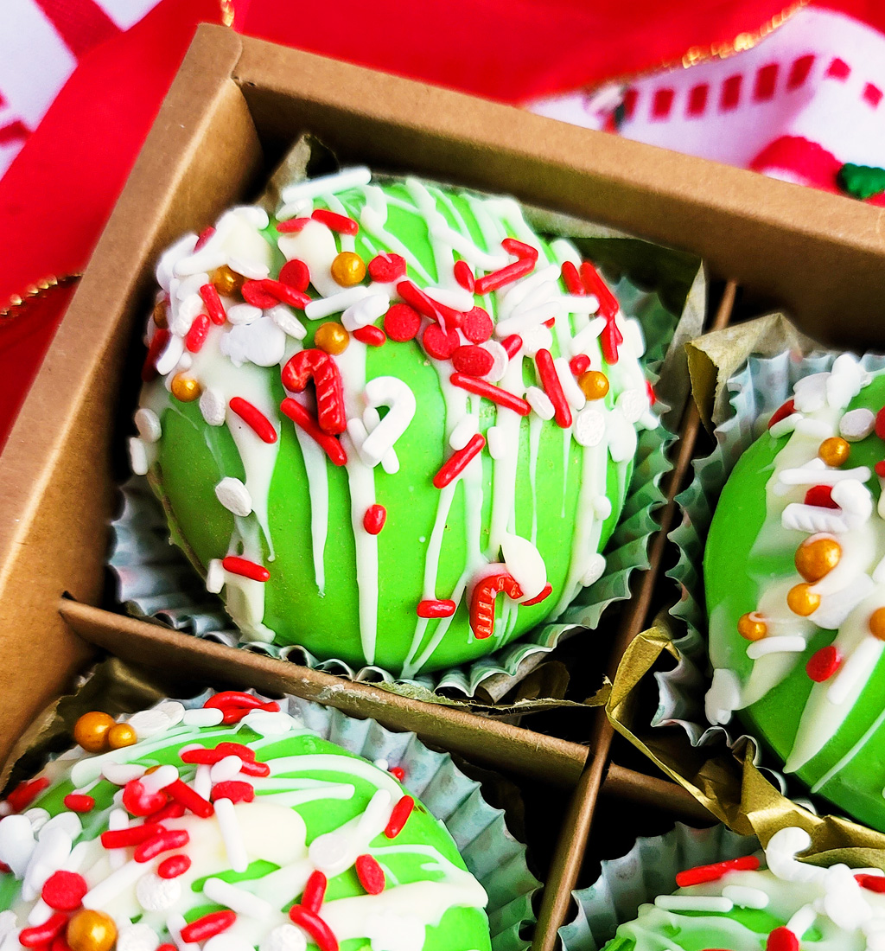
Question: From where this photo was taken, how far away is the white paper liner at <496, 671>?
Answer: That's 0.190 metres.

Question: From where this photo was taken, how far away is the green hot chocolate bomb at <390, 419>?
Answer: That's 0.169 metres.

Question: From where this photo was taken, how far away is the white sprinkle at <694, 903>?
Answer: That's 0.170 metres.

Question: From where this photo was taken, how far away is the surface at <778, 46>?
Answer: That's 0.237 metres.

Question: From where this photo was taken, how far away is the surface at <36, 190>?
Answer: That's 0.226 metres.

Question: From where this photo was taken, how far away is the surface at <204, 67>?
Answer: That's 0.195 metres.

